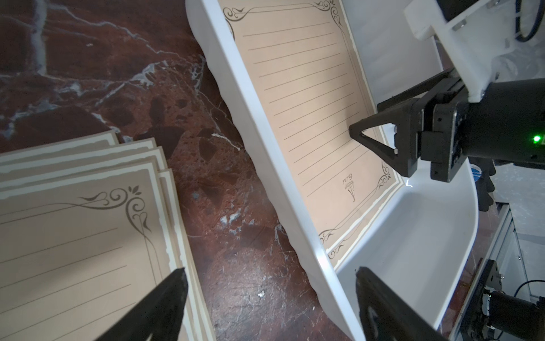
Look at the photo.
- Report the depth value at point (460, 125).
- 15.0 cm
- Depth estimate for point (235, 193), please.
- 16.7 cm
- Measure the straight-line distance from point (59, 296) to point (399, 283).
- 28.4 cm
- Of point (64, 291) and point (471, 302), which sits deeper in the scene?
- Point (471, 302)
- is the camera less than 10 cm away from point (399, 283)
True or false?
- False
